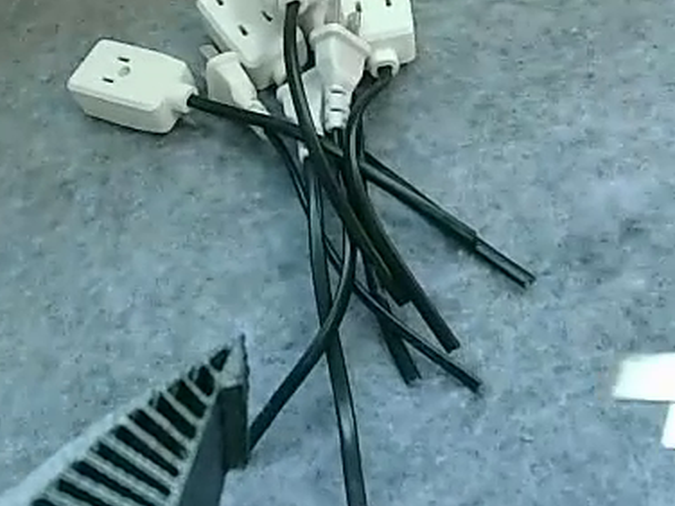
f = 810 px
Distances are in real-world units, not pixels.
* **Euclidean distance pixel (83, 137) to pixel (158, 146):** 1.5 inches
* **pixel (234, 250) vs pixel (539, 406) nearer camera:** Pixel (539, 406)
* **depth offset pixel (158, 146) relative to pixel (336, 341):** 2.8 inches
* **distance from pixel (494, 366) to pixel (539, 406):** 0.7 inches
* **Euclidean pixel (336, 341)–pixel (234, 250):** 2.4 inches
